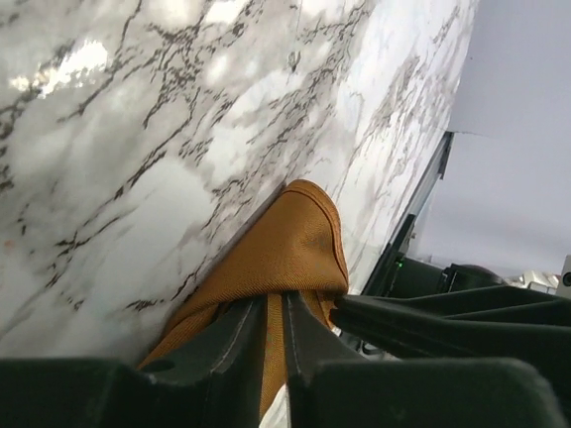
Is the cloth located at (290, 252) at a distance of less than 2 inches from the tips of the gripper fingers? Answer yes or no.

yes

